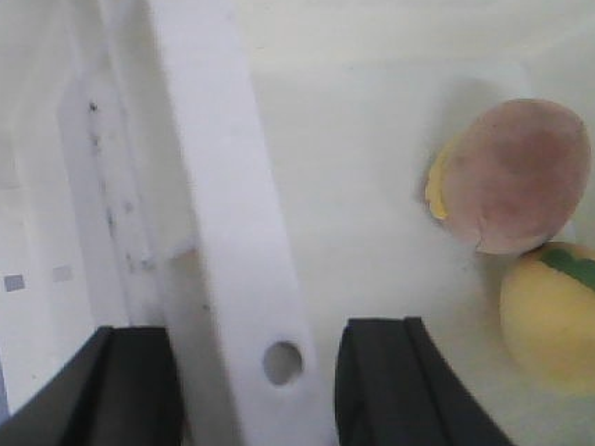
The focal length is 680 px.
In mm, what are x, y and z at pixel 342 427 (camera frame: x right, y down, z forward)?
(6, 30, 101)

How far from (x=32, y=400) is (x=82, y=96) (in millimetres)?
74

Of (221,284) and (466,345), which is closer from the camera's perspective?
(221,284)

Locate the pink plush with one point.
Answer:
(519, 170)

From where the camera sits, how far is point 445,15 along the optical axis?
0.36 metres

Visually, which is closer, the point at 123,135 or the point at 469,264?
the point at 123,135

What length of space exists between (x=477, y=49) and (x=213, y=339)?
0.37 m

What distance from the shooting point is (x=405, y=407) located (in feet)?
0.29

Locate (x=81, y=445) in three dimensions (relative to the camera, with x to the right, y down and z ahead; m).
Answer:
(-0.026, 0.027, 0.083)

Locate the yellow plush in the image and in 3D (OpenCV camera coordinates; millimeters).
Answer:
[574,323], at (135, 49, 348)

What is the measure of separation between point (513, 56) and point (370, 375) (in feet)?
1.30

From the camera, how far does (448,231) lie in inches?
15.32

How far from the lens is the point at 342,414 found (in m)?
0.10

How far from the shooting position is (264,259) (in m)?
0.10

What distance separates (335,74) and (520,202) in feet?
0.40

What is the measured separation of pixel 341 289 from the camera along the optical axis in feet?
1.20

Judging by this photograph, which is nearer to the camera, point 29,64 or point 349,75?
point 29,64

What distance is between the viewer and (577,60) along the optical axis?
426 millimetres

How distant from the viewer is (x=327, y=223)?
0.37 m
